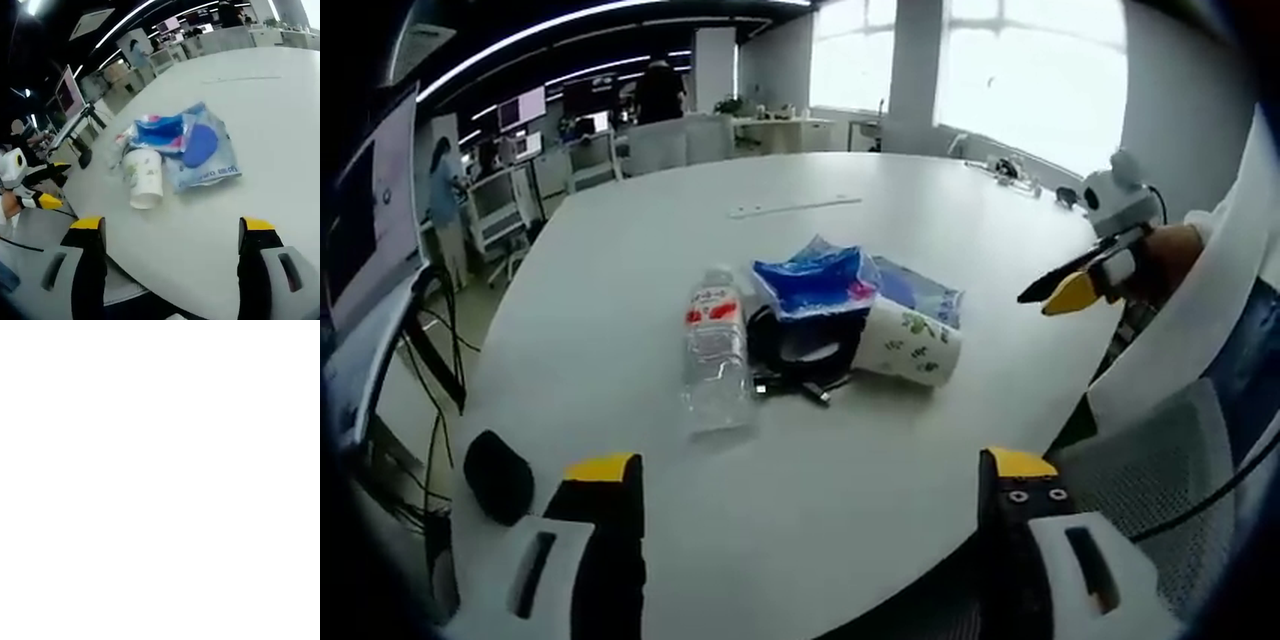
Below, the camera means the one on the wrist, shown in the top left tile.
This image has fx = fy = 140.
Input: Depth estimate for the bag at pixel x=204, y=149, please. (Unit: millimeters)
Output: 234mm.
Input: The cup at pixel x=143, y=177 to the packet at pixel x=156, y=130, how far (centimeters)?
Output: 12.6cm.
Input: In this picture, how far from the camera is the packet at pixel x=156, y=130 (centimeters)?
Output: 29.4cm.
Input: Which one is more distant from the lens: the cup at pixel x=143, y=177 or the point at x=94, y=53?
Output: The point at x=94, y=53.
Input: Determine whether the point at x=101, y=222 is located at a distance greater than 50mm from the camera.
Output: Yes.
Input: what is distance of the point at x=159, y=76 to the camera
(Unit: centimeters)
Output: 88.1cm.
